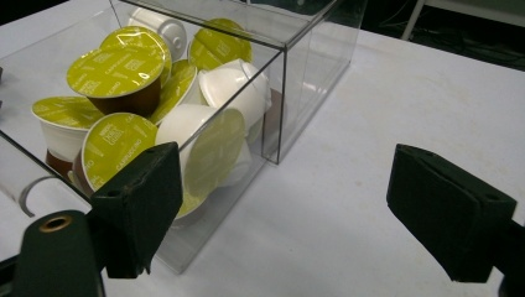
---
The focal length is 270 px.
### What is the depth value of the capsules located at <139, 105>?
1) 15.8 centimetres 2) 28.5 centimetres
1)

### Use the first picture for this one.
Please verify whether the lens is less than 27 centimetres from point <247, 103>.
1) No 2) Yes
2)

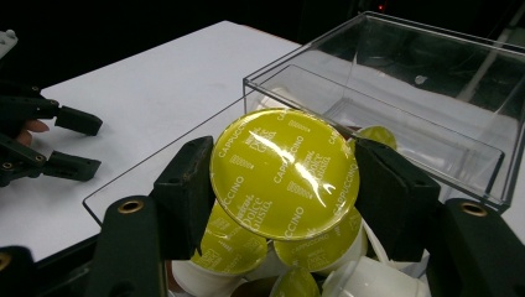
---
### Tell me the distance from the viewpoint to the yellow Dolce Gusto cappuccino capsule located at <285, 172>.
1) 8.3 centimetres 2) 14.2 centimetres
1)

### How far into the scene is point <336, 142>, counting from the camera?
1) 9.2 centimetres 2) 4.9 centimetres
1)

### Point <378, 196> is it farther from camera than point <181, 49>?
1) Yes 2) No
2)

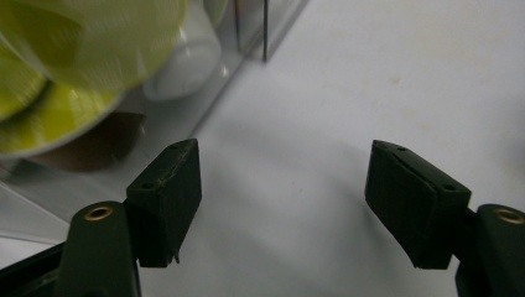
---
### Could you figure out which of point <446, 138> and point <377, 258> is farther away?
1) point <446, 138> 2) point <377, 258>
1)

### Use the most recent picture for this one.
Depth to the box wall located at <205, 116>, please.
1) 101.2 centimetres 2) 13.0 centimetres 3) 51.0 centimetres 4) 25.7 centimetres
2)

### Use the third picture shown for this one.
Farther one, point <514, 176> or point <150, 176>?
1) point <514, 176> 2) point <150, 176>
1)

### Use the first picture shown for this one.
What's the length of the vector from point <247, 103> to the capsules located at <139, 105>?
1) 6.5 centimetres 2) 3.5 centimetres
1)

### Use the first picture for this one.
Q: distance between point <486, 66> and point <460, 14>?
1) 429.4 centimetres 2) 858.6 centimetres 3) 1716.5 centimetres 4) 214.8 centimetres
4)

